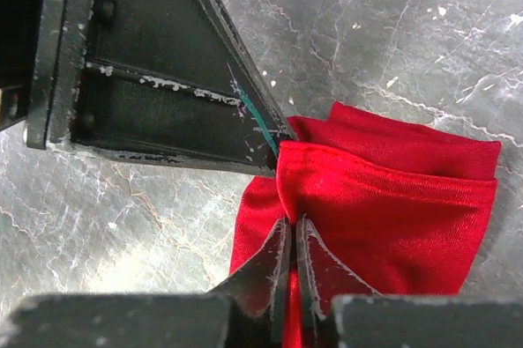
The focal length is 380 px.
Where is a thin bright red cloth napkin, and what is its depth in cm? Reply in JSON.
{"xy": [390, 182], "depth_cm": 13.6}
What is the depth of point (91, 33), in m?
0.096
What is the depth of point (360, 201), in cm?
13.9
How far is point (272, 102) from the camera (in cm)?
13.2
